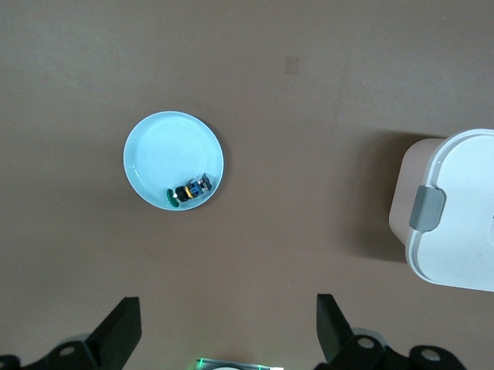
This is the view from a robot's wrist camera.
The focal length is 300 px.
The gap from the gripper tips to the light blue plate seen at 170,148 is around 0.44 m.
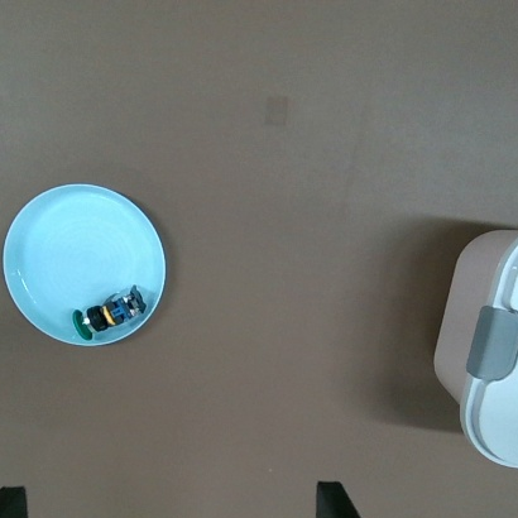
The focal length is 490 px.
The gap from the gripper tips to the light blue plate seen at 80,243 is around 0.45 m.
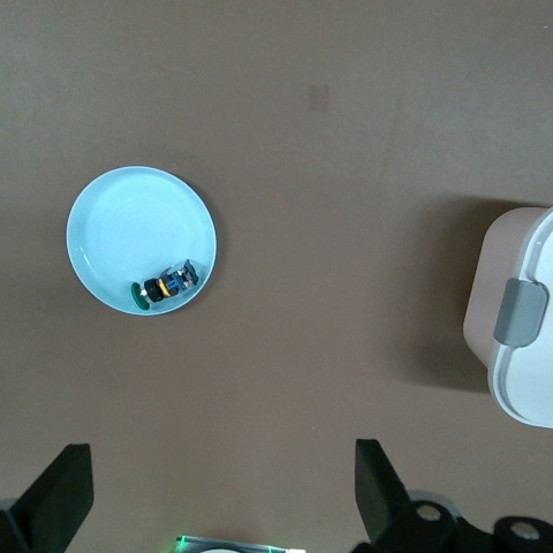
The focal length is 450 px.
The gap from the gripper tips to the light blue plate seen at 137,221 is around 0.44 m.
